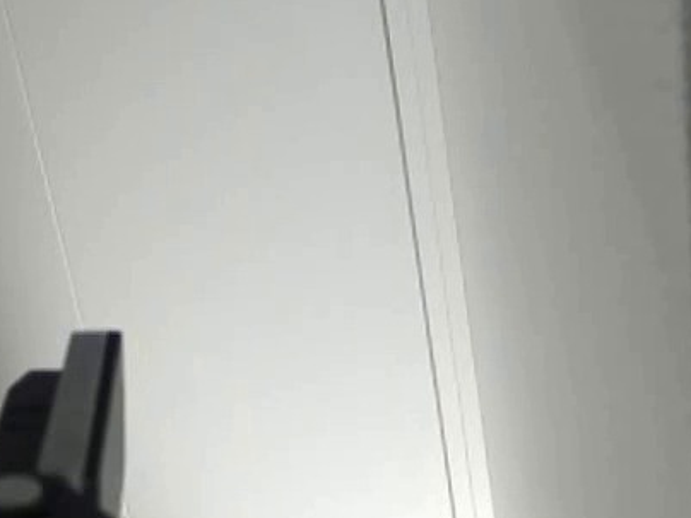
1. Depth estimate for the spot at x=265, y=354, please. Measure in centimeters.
It's about 101.9 cm away.
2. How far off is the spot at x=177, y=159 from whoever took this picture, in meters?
It's about 1.021 m away.
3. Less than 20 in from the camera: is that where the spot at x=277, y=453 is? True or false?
false
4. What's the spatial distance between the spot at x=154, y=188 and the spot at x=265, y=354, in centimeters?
The distance is about 19.3 cm.
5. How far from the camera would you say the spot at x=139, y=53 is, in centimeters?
Approximately 101.5 cm.
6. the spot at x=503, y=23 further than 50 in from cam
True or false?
false
